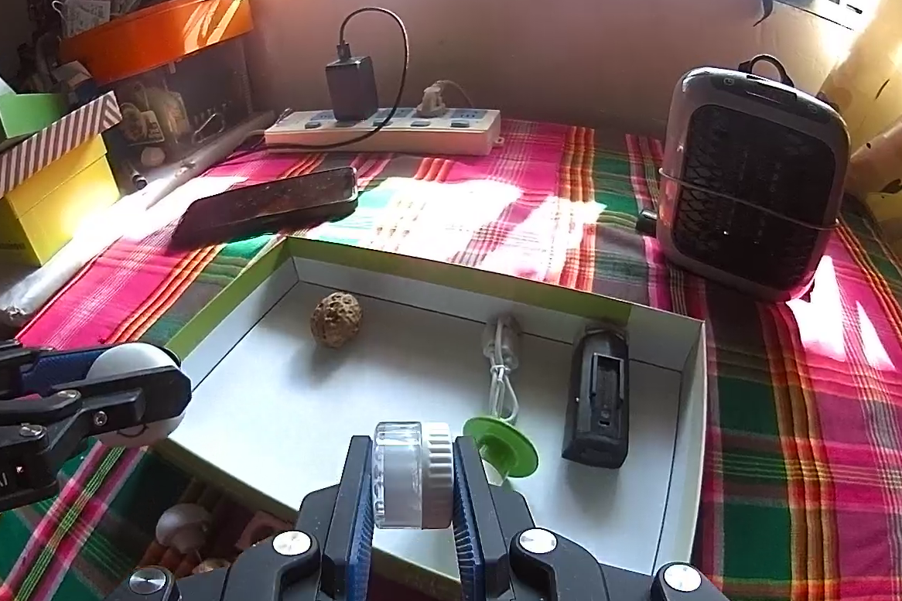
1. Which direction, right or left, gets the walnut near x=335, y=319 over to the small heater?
right
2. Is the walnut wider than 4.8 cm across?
no
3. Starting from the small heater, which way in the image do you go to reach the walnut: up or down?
down
